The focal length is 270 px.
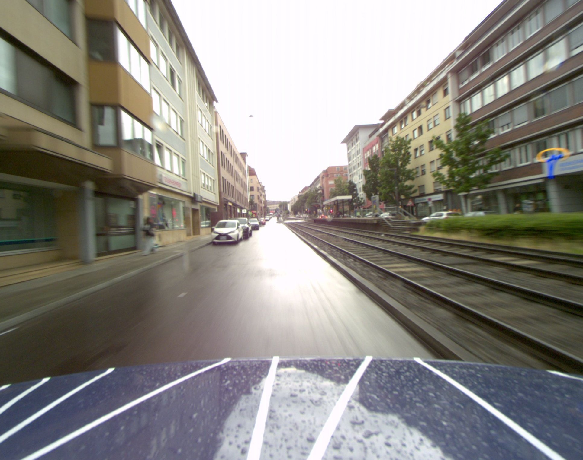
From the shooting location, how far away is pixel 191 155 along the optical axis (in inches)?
807

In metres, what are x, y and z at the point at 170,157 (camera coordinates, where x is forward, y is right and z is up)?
(16.82, -7.75, 4.60)

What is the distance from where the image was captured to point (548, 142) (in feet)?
68.9

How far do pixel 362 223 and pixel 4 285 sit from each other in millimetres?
25677

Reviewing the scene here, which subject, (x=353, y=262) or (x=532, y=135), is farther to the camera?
(x=532, y=135)

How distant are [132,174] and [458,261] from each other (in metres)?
11.7

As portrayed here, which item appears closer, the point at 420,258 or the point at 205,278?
the point at 205,278

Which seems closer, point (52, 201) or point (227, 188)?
point (52, 201)

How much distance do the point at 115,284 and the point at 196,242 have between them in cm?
1051

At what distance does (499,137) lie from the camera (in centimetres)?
2533

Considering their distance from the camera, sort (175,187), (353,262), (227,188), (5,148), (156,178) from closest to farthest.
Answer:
(5,148)
(353,262)
(156,178)
(175,187)
(227,188)

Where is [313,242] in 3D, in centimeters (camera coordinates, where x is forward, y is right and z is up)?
(1673, 124, -73)

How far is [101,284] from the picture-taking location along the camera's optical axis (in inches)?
262

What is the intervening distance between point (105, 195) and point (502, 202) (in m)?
29.9

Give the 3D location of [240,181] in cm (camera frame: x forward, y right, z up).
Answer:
(5096, -987, 918)

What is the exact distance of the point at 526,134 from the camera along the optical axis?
2273 centimetres

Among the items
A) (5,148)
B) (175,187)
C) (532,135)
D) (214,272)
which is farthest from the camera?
(532,135)

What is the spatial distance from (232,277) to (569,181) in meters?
25.4

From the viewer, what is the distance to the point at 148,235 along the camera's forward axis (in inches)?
429

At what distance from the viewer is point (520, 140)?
22.7m

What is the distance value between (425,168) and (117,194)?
3799cm

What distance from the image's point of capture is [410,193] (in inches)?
1446

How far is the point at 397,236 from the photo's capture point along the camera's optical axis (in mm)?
18215
